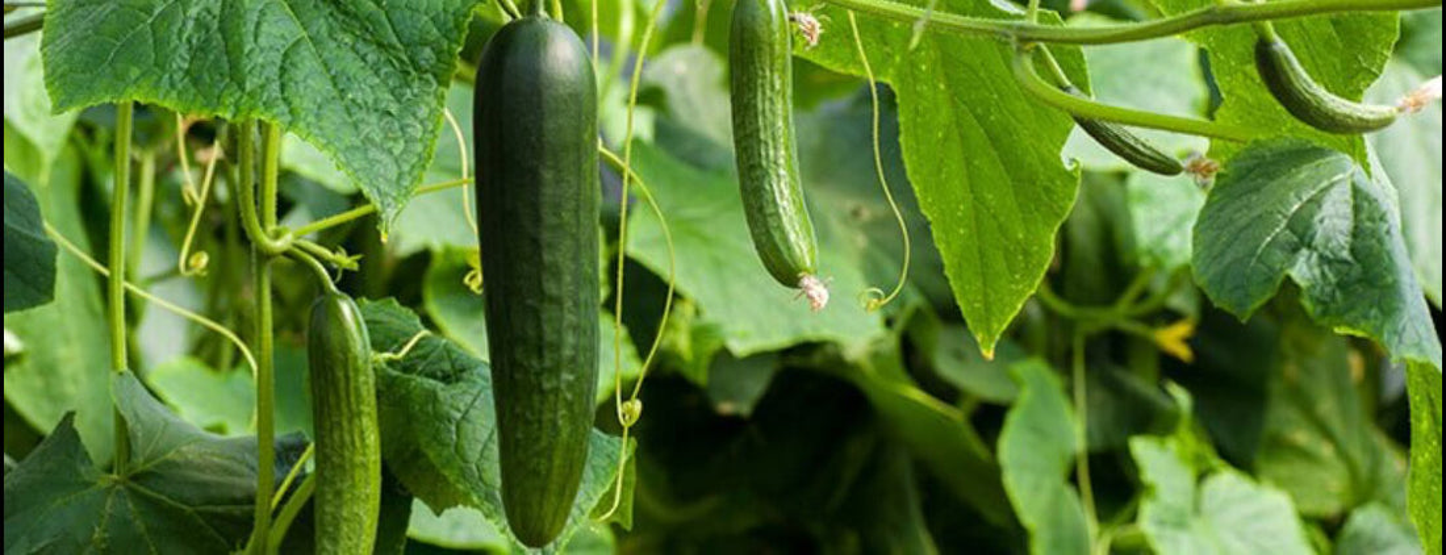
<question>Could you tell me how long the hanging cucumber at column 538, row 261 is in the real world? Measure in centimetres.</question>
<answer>17.6 centimetres or so.</answer>
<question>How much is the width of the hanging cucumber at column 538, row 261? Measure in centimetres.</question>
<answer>About 3.8 centimetres.</answer>
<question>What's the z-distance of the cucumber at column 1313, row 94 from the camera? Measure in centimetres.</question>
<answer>It's 104.8 centimetres away.</answer>
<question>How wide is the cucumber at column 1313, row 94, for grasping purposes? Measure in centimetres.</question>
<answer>Looks like 1.5 centimetres.</answer>
